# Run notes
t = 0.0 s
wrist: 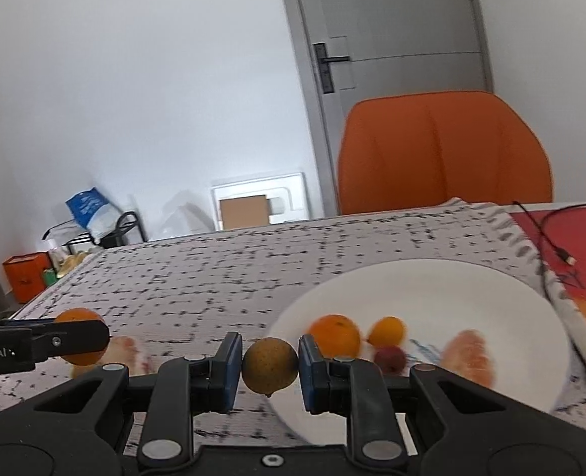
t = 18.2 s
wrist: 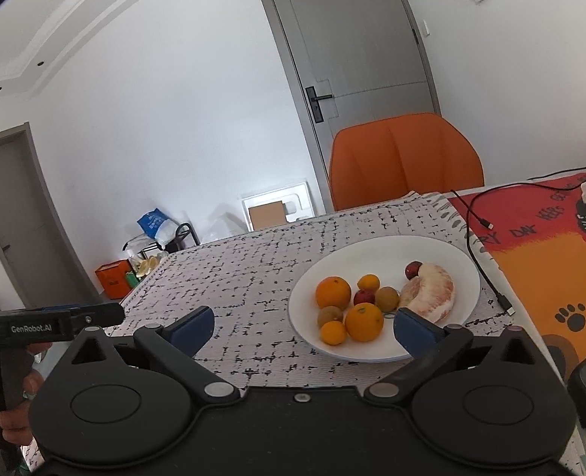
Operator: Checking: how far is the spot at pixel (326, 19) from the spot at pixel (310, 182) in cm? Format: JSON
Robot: {"value_cm": 107.6}
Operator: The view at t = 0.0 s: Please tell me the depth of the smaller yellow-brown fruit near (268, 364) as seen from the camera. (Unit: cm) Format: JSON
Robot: {"value_cm": 11.6}
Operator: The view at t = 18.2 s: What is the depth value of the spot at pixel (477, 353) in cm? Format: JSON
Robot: {"value_cm": 6.9}
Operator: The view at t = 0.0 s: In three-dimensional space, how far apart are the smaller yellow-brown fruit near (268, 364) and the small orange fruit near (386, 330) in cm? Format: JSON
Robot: {"value_cm": 16.3}
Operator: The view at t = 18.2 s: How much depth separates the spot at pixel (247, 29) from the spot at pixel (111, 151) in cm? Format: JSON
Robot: {"value_cm": 45.3}
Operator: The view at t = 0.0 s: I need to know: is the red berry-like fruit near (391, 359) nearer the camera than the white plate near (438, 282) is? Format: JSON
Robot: {"value": true}
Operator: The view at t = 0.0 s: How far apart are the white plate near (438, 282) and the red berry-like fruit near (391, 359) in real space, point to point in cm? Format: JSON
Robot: {"value_cm": 9.5}
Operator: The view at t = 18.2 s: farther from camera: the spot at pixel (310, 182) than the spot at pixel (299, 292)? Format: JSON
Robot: {"value": true}
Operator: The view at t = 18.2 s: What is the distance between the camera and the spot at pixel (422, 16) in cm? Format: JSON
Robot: {"value_cm": 110.5}
